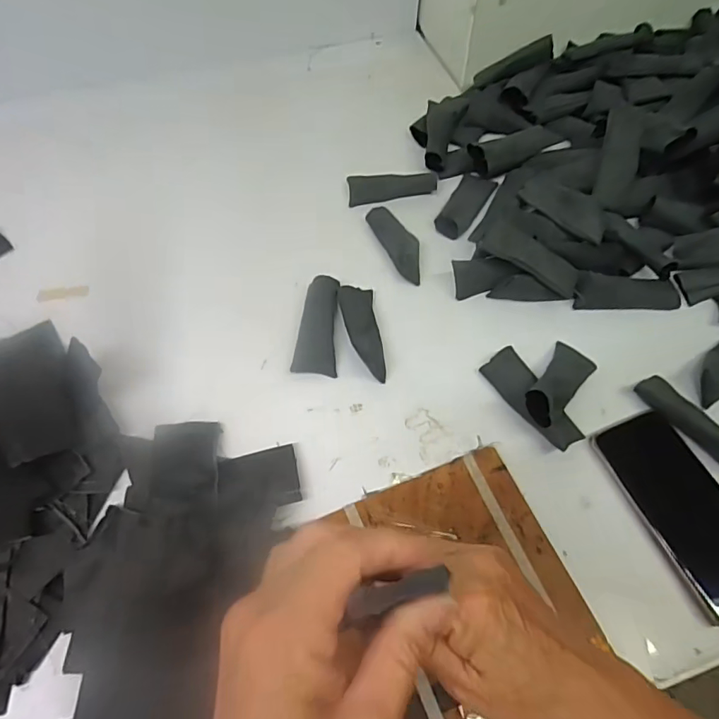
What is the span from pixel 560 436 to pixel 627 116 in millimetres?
349

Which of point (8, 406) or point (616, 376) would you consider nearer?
point (8, 406)

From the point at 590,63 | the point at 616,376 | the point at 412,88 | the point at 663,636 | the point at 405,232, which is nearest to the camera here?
the point at 663,636

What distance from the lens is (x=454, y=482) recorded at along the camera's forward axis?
0.410m

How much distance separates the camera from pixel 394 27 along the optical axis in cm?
78.8

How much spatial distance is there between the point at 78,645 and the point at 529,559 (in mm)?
341

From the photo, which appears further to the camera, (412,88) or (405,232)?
(412,88)

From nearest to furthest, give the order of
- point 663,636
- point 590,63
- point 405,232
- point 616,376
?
point 663,636, point 616,376, point 405,232, point 590,63

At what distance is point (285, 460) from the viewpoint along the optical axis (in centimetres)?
42.0

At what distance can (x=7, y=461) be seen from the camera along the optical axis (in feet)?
1.235

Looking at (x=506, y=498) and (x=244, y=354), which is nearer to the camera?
(x=506, y=498)

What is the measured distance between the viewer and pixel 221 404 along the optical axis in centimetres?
45.4

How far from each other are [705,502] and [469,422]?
0.203m

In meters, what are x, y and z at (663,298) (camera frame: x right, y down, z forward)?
(0.309, -0.062, 0.499)

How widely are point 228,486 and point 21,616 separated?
0.557 feet

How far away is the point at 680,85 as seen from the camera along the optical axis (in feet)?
1.821

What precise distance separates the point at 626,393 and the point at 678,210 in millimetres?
223

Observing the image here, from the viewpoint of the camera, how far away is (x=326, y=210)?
71.4 centimetres

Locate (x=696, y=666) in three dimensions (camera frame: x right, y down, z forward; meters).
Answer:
(0.243, 0.221, 0.354)

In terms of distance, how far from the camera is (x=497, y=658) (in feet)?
0.679

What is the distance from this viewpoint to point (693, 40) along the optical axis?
65.7 cm

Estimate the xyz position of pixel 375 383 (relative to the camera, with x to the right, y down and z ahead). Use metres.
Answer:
(0.015, 0.023, 0.468)

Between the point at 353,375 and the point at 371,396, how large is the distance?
0.028 m
